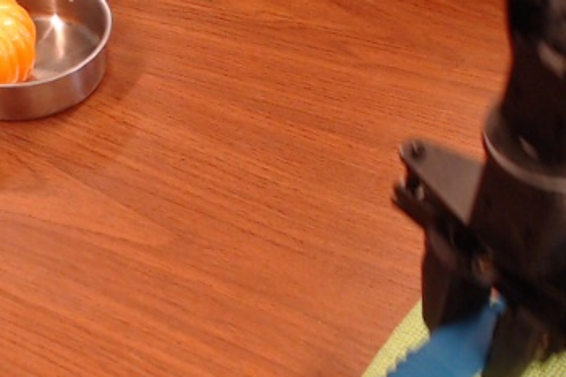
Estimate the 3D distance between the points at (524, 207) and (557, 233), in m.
0.01
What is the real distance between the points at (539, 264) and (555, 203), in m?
0.03
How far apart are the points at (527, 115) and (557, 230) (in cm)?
3.9
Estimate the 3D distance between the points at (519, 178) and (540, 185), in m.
0.006
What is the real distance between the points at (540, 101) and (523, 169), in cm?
2.0
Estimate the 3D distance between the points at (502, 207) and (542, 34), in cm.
6.2
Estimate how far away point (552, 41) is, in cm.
26.0
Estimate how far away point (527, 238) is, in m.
0.30
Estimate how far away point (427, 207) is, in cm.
34.9
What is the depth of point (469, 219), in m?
0.32
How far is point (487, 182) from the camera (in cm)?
30.2
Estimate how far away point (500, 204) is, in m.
0.30
